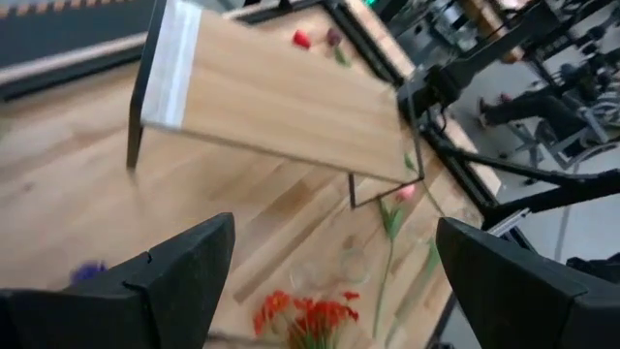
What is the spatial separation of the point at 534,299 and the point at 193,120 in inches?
14.19

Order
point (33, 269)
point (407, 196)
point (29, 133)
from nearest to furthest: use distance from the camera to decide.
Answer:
point (33, 269), point (29, 133), point (407, 196)

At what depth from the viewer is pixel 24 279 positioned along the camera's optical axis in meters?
0.35

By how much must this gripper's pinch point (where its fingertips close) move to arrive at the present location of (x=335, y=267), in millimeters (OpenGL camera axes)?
(32, -142, -451)

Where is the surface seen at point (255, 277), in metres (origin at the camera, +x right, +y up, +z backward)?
(-0.088, -0.156, -0.484)

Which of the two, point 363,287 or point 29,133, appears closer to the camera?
point 29,133

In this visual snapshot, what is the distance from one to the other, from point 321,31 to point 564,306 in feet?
2.66

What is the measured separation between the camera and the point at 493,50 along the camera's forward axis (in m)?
0.72

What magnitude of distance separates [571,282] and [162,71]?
1.325ft

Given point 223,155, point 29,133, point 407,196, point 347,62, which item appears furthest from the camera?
point 347,62

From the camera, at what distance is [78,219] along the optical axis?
398 millimetres

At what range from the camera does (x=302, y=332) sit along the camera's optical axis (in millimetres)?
486

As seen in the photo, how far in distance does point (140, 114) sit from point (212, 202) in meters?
0.19

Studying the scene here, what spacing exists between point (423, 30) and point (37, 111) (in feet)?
8.41

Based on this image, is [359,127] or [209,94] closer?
[209,94]

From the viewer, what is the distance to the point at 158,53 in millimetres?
369

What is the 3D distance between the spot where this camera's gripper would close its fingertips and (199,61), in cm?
36.2

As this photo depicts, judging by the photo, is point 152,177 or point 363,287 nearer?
point 152,177

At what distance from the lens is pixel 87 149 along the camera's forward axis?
43.1 cm

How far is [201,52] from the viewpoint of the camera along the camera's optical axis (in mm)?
399

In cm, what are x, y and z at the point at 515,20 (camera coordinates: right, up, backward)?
(46.9, 35.9, -71.4)

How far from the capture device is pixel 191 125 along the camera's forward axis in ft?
1.18

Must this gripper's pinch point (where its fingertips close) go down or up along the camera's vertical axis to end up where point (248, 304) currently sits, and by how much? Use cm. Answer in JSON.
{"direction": "down", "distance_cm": 17.1}

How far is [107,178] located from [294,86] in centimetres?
29.3

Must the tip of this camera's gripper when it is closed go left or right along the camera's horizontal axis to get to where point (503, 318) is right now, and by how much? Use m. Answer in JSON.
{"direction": "right", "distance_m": 0.036}

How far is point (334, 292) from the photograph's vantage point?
543 mm

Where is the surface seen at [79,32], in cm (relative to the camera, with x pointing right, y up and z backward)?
(-40.3, 25.1, -53.8)
